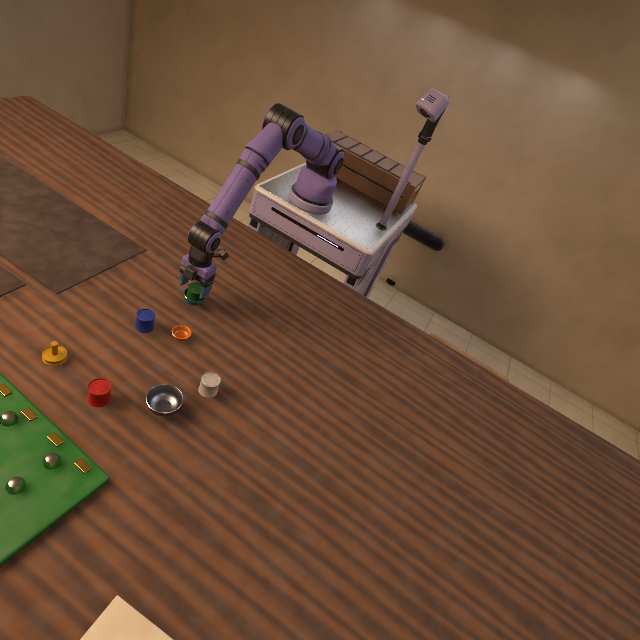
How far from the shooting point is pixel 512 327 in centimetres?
322.6

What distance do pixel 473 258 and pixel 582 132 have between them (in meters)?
0.949

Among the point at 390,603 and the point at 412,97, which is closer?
the point at 390,603

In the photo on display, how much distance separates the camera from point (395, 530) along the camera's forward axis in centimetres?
113.1

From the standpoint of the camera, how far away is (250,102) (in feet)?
10.779

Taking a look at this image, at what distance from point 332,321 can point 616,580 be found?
3.667ft

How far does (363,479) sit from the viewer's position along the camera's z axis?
3.963 ft

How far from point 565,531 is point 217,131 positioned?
3381mm

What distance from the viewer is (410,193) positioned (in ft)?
6.866

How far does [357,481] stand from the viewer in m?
1.197

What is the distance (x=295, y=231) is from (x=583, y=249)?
1.931 metres

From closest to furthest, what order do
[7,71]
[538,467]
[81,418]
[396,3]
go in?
[81,418] < [538,467] < [396,3] < [7,71]

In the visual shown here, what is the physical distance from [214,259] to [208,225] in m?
0.397

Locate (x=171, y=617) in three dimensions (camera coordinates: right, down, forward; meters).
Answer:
(-0.278, 0.557, 0.851)

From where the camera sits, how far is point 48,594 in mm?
816

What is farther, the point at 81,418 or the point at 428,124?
the point at 428,124

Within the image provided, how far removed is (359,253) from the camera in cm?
182.3

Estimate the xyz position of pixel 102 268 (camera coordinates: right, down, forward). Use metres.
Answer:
(-0.693, -0.164, 1.449)

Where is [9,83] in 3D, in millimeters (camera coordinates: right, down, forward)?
(-1969, -1499, 2881)

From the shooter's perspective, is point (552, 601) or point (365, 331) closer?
point (552, 601)

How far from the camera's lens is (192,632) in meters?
0.845

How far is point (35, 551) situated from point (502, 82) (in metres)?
2.916

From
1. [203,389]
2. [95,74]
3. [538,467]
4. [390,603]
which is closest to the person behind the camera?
[390,603]
